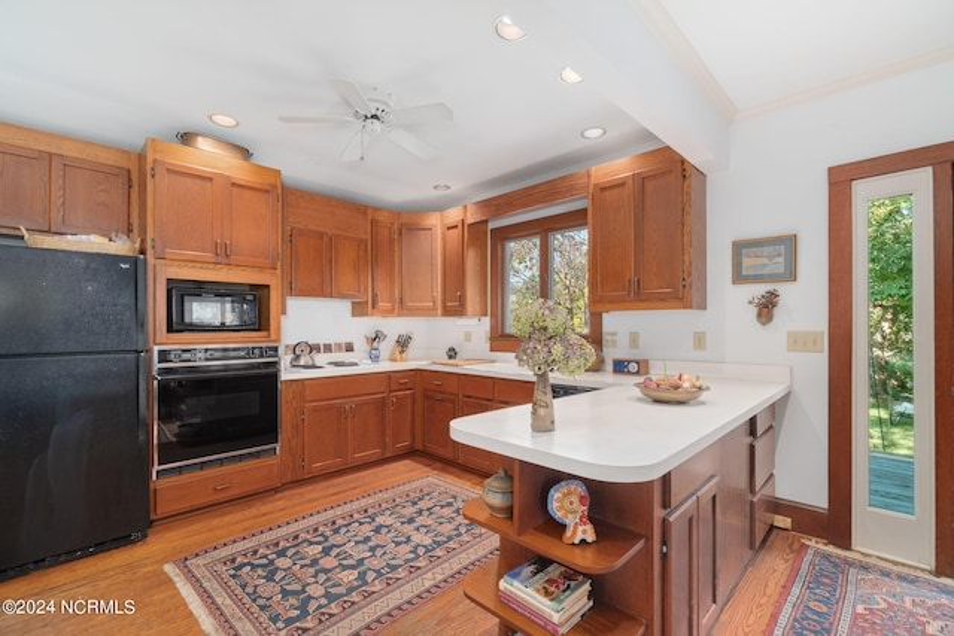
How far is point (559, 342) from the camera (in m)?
1.35
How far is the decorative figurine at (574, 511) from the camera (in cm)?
127.3
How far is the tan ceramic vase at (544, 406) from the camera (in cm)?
138.8
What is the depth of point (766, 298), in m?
2.56
